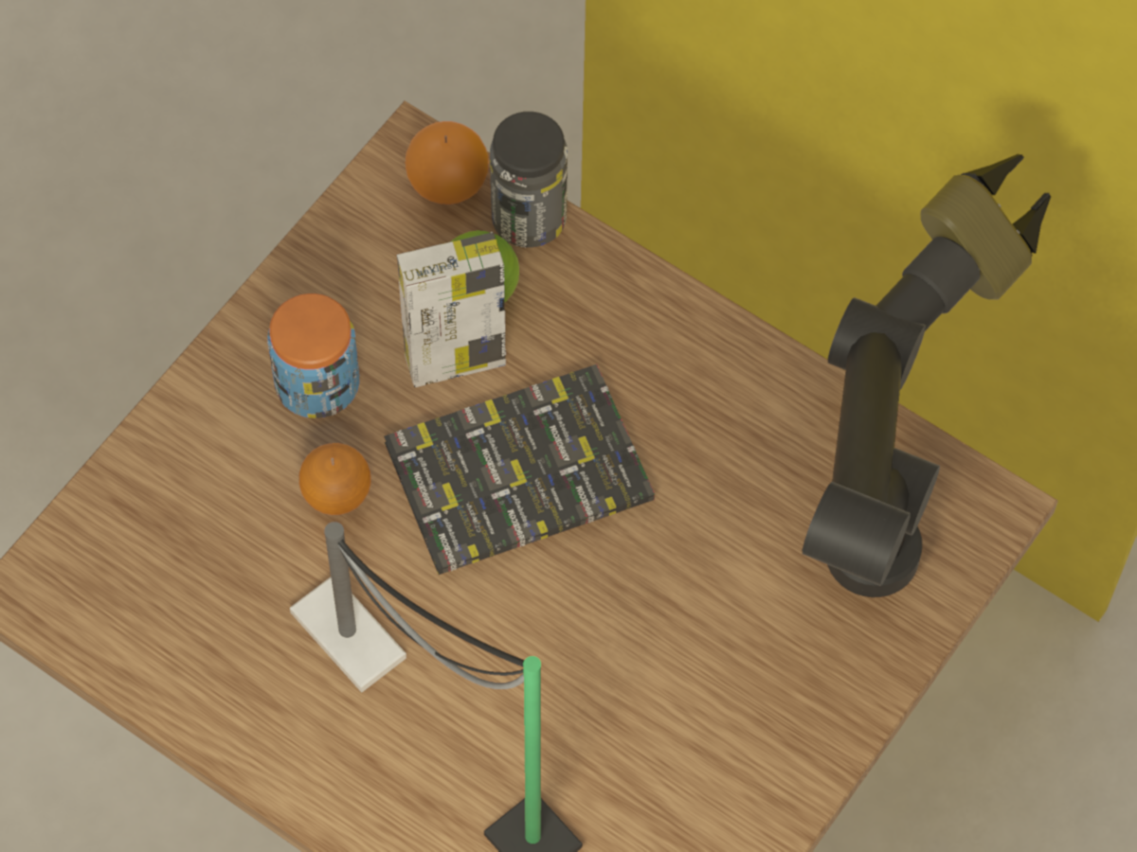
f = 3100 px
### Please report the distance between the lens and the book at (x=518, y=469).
About 10 ft.

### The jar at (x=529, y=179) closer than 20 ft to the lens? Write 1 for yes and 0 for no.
1

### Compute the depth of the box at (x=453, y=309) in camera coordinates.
About 9 ft.

